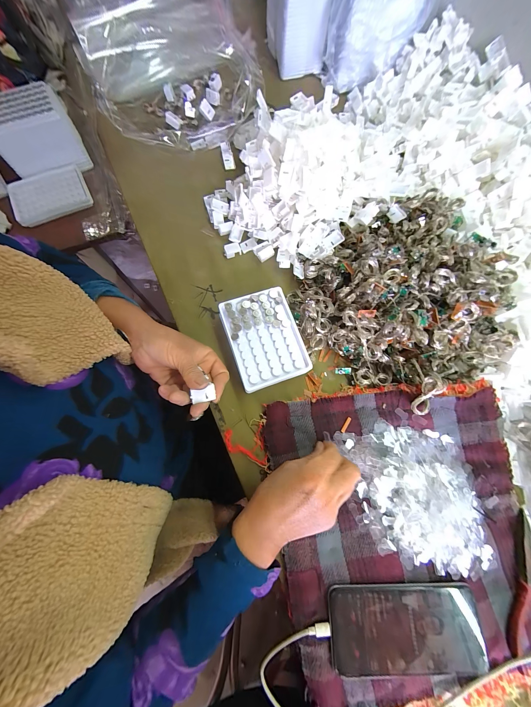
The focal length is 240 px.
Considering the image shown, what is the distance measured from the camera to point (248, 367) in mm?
314

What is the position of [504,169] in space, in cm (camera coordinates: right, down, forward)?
(36.7, -28.3, 36.1)

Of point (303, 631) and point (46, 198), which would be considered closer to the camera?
point (303, 631)

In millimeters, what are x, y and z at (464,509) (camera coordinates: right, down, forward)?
(235, 184, 278)

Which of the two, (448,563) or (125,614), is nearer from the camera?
(125,614)

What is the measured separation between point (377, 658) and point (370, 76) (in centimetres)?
89.3

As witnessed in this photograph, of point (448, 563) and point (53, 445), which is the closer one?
point (53, 445)

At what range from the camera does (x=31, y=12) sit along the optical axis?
0.490 m

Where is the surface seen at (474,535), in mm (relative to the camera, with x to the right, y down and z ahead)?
(246, 214, 276)

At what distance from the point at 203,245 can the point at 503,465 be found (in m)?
0.522

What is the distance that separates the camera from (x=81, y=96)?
498 millimetres

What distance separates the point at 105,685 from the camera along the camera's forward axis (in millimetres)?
198

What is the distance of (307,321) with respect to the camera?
339mm

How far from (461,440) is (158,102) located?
77.3 centimetres

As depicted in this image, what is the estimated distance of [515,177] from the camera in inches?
14.12

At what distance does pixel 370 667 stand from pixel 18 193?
2.851 ft

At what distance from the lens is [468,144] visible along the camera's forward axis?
1.291 feet

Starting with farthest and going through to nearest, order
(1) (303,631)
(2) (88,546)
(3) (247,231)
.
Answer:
(3) (247,231) → (1) (303,631) → (2) (88,546)

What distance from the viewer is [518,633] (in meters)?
0.252

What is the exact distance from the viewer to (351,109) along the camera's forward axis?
46.4 centimetres

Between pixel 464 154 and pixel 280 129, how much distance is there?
305mm

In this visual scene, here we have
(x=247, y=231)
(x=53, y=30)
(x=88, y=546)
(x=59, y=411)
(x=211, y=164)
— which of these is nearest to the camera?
(x=88, y=546)

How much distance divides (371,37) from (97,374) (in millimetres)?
709
